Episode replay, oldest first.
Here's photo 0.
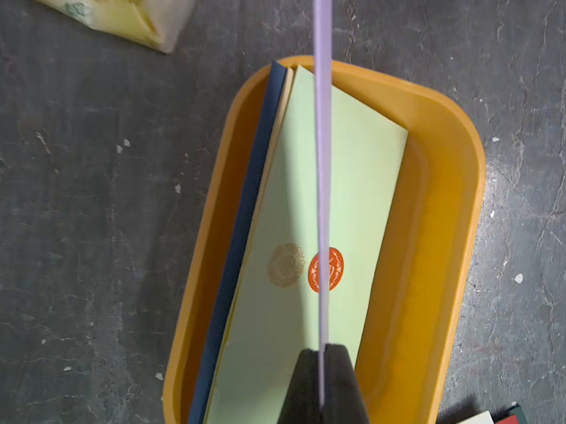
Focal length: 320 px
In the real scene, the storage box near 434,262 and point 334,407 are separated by 146 millimeters, point to point.
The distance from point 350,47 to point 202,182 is 157 millimeters.
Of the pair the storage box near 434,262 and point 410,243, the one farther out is point 410,243.
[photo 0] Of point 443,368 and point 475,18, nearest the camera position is point 443,368.
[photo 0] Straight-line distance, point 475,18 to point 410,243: 187 millimeters.
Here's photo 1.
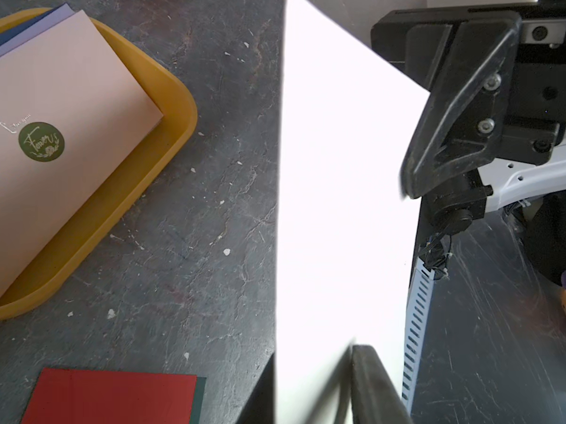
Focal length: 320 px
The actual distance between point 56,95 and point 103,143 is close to 49 millimeters.
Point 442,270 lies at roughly 483 millimeters from the camera.
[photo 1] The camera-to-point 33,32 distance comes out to 276 millimeters.
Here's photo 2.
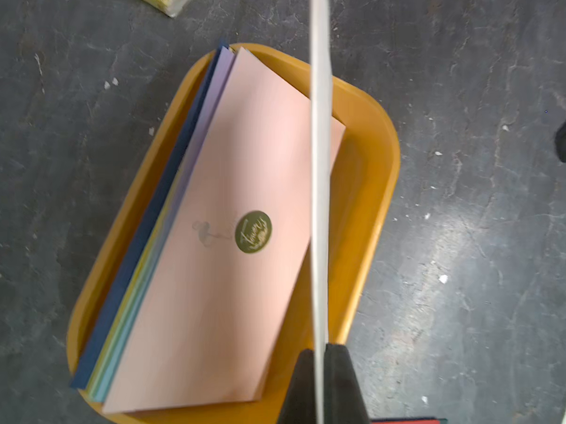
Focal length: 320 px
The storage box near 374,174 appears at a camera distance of 242 millimeters.
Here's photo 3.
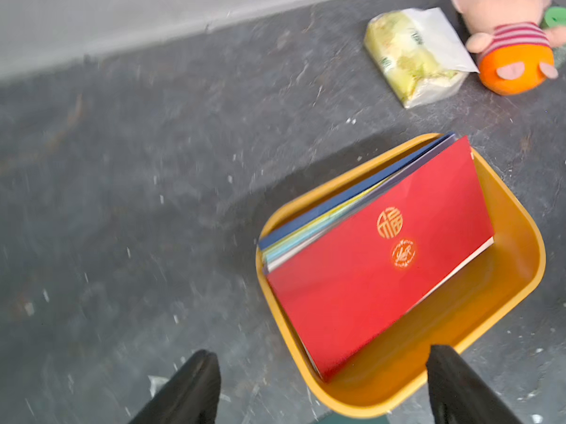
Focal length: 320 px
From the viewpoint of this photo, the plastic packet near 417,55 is 375 millimeters away.
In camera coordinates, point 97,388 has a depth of 294 millimeters.
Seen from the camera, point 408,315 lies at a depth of 298 millimeters.
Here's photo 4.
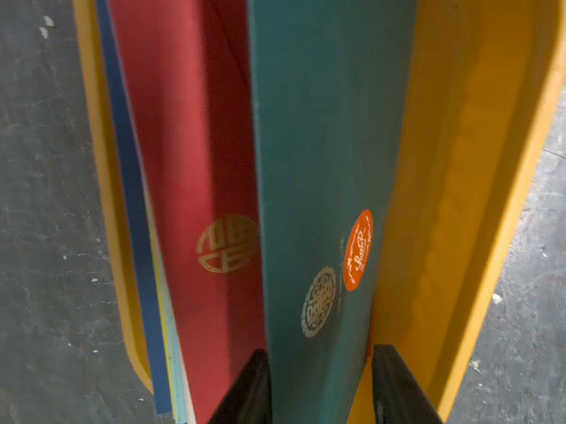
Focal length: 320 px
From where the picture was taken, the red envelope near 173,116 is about 97 millimeters away.
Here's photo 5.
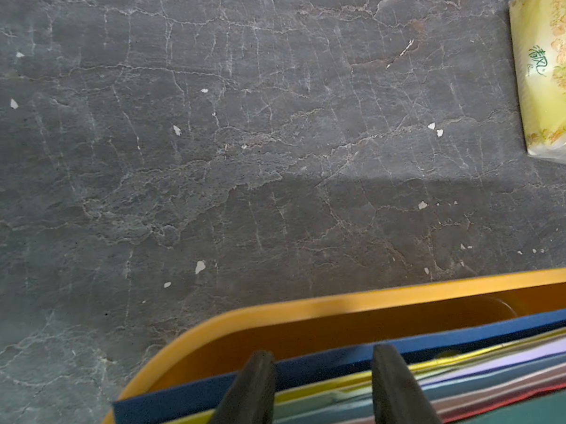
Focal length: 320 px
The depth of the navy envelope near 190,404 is 94 millimeters.
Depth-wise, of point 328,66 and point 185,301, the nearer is point 185,301.
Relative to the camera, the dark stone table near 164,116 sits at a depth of 176 millimeters.
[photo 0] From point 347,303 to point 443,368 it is 71 millimeters.
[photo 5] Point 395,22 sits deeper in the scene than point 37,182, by 46 millimeters.
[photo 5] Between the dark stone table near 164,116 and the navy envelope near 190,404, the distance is 133 millimeters.
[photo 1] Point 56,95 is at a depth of 282 millimeters.
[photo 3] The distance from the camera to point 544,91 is 406 millimeters.
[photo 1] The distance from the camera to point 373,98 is 82 millimeters.
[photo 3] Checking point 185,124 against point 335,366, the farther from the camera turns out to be point 185,124.
